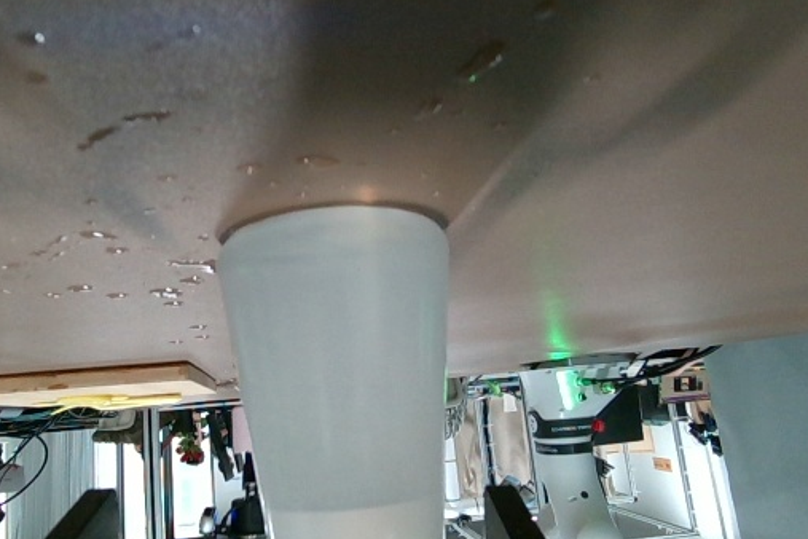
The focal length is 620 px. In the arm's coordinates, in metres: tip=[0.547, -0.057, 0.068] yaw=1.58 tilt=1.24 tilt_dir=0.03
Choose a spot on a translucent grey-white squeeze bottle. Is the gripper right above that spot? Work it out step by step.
Translucent grey-white squeeze bottle: at (341, 426)
Going straight down, the gripper lands at: (289, 228)
Error right in the image ≈ 0.011 m
Error up in the image ≈ 0.014 m (as if seen from straight overhead; perspective puts the point's pixel below the landing spot)
Image right, in the arm's axes = (cos(yaw), sin(yaw)) = (cos(1.58), sin(1.58)) = (-0.009, 1.000)
Image up, in the arm's axes = (-sin(yaw), cos(yaw)) = (-1.000, -0.009)
Move = error right × image right + error up × image up = 0.011 × (-0.009, 1.000) + 0.014 × (-1.000, -0.009) = (-0.014, 0.011) m
Target = tip + move = (0.547, -0.057) + (-0.014, 0.011) = (0.533, -0.046) m
Distance to move = √((-0.014)² + 0.011²) = 0.018 m
Lined up (within 0.02 m)? 0.018 < 0.02, so yes
